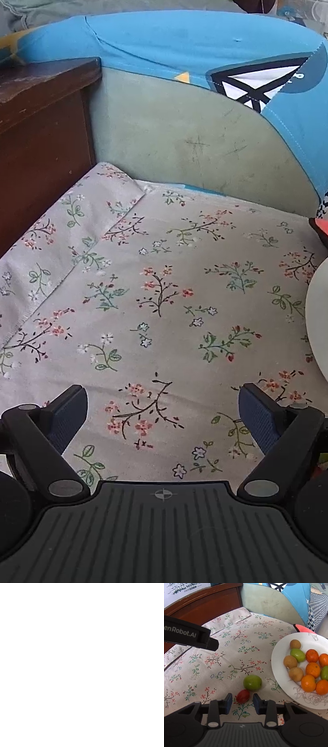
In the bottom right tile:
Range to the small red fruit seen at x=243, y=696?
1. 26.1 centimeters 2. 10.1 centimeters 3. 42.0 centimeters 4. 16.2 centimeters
4

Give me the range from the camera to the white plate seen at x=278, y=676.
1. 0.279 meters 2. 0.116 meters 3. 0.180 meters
3

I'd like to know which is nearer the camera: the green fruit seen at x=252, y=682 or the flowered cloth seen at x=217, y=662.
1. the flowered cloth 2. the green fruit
2

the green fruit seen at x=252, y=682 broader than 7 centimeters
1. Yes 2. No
2

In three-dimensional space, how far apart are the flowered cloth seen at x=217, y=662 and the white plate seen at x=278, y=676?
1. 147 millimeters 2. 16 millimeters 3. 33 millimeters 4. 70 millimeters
1

